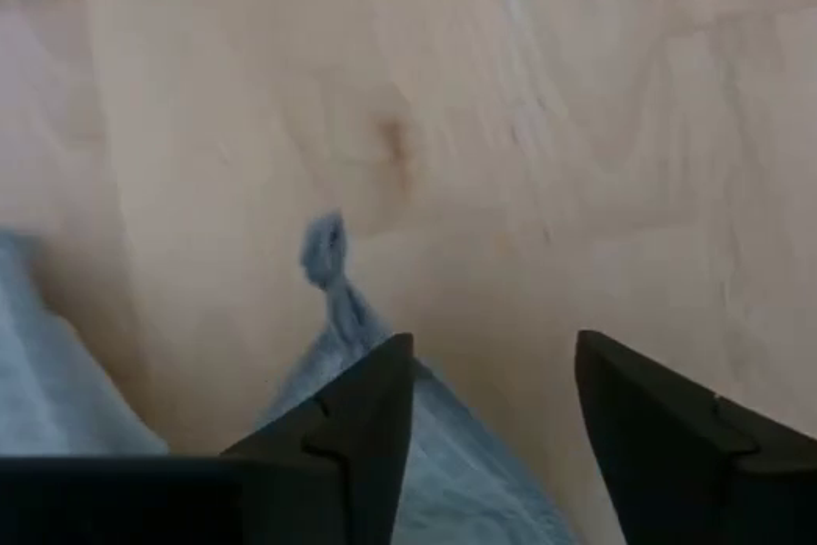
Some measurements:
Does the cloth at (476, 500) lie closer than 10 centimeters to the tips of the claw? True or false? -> true
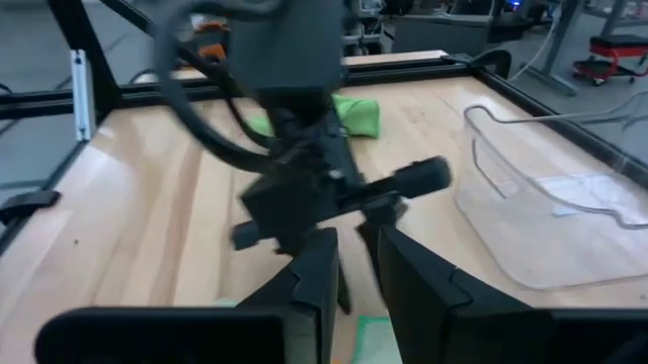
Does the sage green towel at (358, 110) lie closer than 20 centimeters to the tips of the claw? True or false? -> false
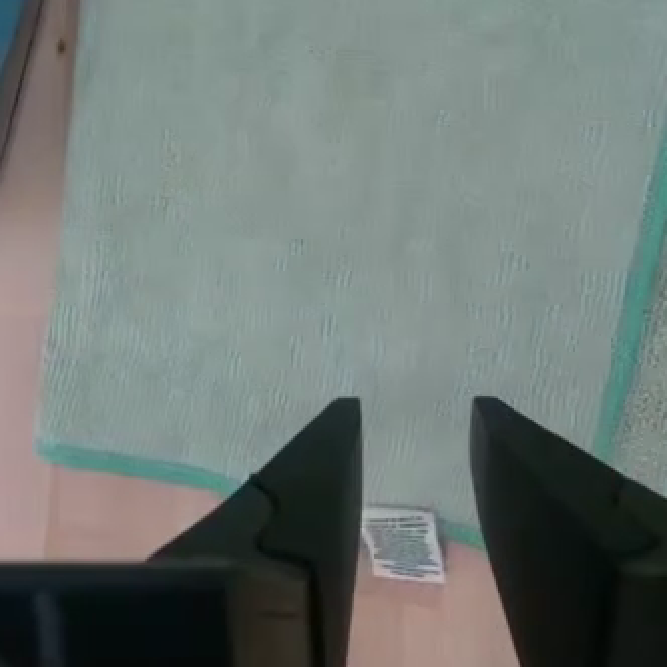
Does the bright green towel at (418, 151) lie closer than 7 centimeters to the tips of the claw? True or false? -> false
